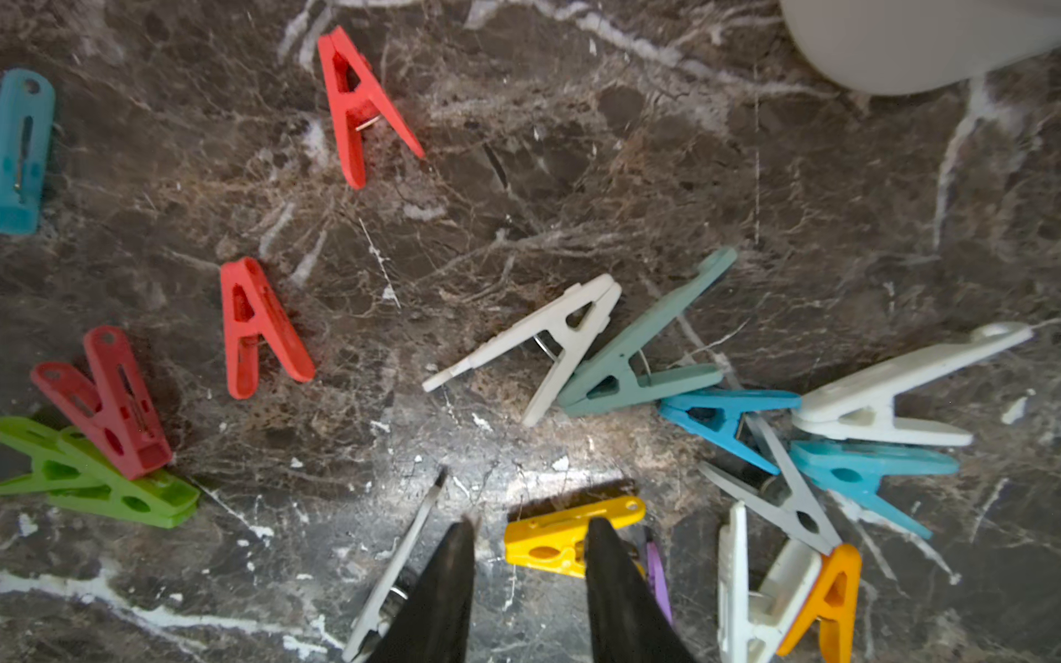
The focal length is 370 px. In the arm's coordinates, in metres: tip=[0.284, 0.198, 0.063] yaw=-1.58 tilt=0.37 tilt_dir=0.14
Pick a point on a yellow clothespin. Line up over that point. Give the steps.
Yellow clothespin: pixel (551, 536)
Where the gripper would land: (538, 448)
Gap right in the image: about 0.006 m
Gap up in the image: about -0.028 m
Image right, in the arm's axes = (cos(yaw), sin(yaw)) = (cos(-1.58), sin(-1.58)) = (-0.009, -1.000)
Image up, in the arm's axes = (-sin(yaw), cos(yaw)) = (1.000, -0.009)
Move = gap right * image right + gap up * image up = 0.006 * (-0.009, -1.000) + (-0.028) * (1.000, -0.009) = (-0.028, -0.006) m
Goal = tip + move = (0.284, 0.198) + (-0.028, -0.006) = (0.256, 0.192) m
Length of the move = sqrt((-0.028)^2 + (-0.006)^2) = 0.029 m
Lined up to begin with (within 0.02 m)? 0.029 >= 0.02, so no
